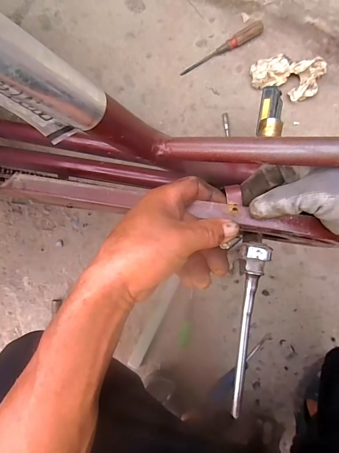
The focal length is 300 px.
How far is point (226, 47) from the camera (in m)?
0.67
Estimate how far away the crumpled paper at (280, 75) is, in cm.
66.0
